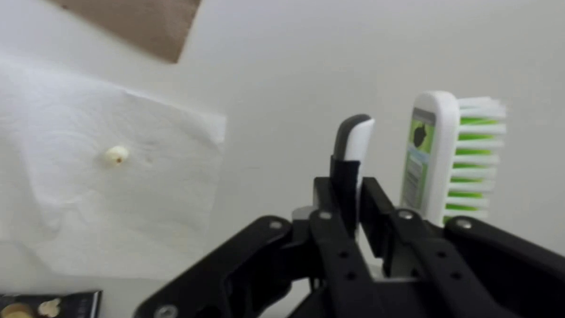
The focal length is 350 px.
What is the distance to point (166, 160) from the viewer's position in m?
0.28

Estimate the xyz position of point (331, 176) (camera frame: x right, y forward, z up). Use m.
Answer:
(0.023, 0.165, -0.008)

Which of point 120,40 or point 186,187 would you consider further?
point 186,187

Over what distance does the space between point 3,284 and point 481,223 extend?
43.3 centimetres

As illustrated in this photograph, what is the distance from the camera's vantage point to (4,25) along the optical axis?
0.779 ft

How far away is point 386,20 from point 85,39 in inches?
8.08

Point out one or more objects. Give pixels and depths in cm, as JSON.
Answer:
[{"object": "white brush", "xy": [442, 152], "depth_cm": 15.1}]

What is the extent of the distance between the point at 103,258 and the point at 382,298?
1.007ft

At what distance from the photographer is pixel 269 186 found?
29.1 cm

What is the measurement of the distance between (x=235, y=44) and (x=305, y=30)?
0.159 feet

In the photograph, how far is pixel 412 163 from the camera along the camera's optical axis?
171mm

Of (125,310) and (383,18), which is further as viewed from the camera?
(125,310)

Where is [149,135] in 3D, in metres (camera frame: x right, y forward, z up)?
(-0.103, 0.269, 0.019)

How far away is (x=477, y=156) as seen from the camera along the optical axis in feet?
0.51

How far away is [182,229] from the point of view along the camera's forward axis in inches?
12.27

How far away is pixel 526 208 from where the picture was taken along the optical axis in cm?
29.3

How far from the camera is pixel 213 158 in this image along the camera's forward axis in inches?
10.97

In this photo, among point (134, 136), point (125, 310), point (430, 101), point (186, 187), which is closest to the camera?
point (430, 101)
